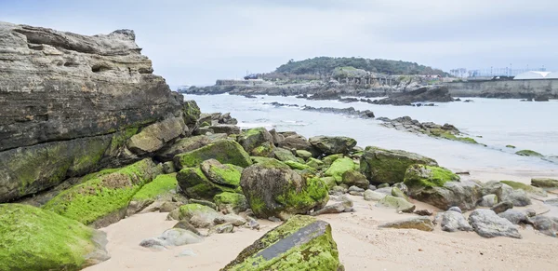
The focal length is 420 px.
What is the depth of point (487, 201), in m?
8.031
